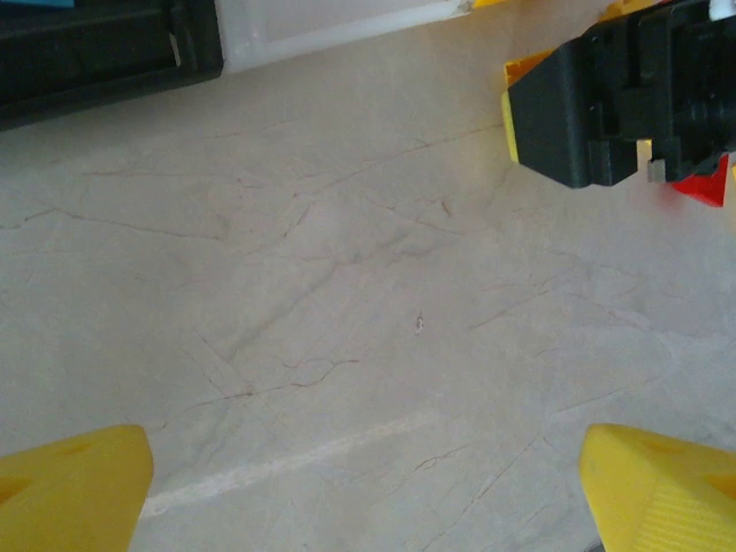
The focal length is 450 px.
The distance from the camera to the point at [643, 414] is 30.3 centimeters.
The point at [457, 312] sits 23.9 centimeters from the camera.
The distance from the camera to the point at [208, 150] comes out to 18.7 centimeters.
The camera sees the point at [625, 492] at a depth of 7.8 centimeters.
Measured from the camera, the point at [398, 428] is 22.4 centimeters away.
